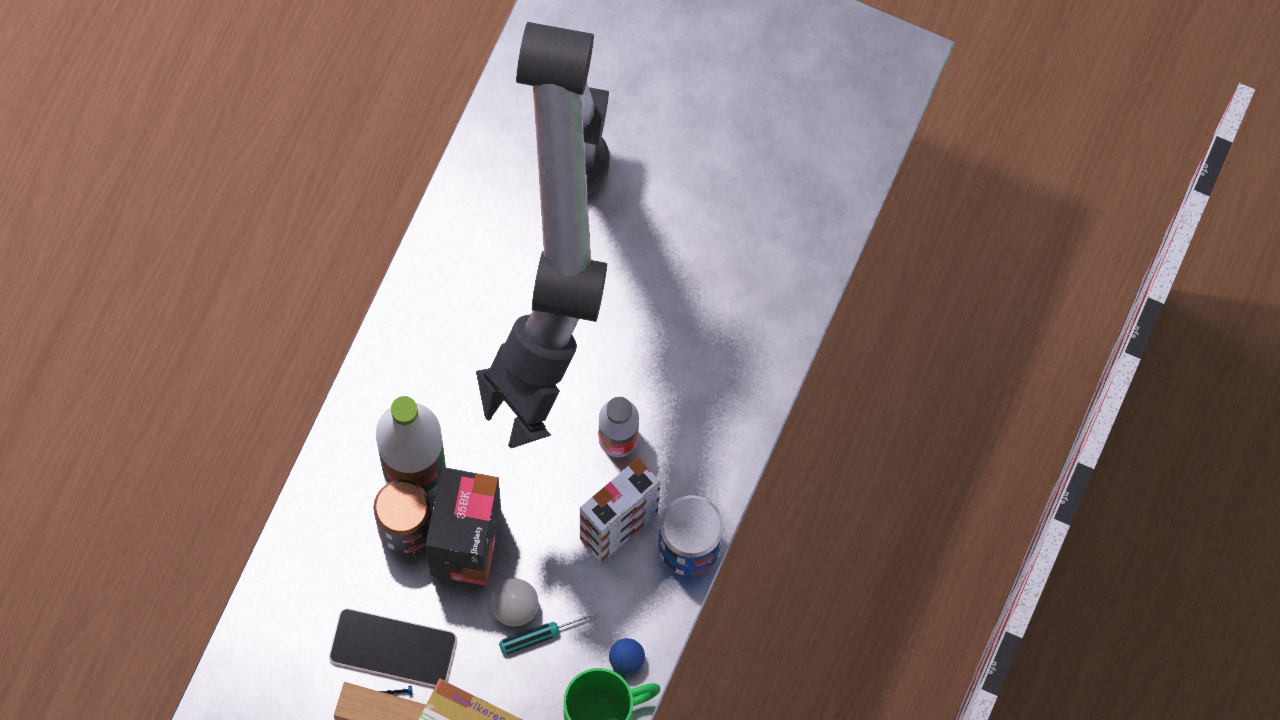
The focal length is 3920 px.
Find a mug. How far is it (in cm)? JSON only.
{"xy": [604, 696], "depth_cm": 462.0}
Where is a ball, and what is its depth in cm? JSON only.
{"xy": [627, 656], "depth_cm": 459.4}
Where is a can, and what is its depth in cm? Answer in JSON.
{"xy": [402, 517], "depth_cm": 455.2}
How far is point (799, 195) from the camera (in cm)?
479.0
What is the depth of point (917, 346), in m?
5.403
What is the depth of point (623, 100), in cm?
481.9
